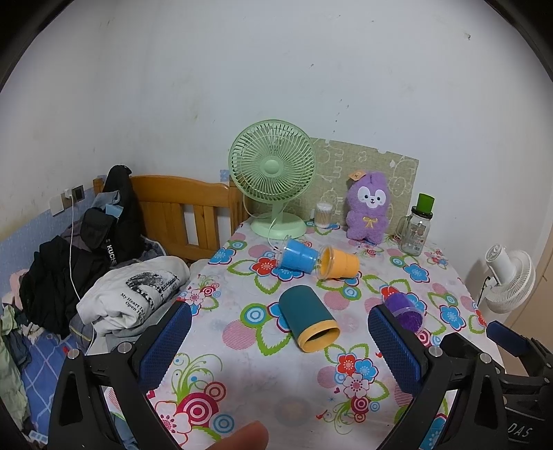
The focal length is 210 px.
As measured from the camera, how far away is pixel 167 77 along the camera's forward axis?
0.563 meters

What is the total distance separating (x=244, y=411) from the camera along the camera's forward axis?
205 millimetres

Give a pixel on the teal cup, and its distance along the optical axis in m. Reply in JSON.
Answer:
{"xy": [308, 317], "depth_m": 0.293}

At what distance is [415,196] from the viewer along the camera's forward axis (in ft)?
2.023

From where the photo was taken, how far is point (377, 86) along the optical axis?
0.481 metres

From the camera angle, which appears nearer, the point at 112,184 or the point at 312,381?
the point at 312,381

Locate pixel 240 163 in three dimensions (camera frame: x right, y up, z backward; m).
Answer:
(-0.092, 0.192, -0.492)

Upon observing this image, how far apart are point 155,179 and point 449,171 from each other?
1.134m

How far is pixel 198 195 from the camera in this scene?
749 millimetres

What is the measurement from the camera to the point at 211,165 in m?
0.718

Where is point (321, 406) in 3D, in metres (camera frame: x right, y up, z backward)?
(0.057, -0.216, -0.214)

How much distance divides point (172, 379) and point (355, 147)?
0.735 metres

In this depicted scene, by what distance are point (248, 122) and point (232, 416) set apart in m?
0.751

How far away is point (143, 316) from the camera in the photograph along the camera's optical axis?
42.2 centimetres

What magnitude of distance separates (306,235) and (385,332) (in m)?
0.558

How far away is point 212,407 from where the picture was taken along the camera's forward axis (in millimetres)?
202

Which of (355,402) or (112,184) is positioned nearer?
(355,402)

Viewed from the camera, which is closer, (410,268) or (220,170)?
(410,268)
